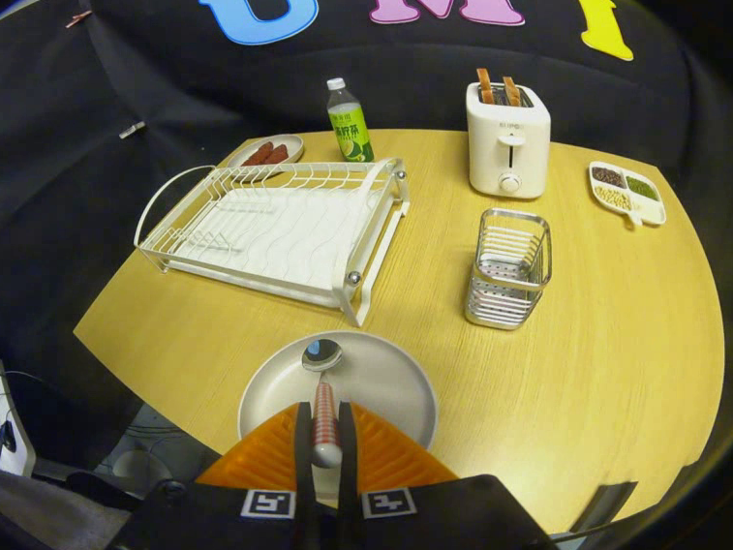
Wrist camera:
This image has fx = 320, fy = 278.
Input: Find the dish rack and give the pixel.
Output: (282, 229)
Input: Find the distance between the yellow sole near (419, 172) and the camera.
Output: not found
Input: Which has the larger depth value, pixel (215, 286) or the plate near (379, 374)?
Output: pixel (215, 286)
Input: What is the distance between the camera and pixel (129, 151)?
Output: 74.9 cm
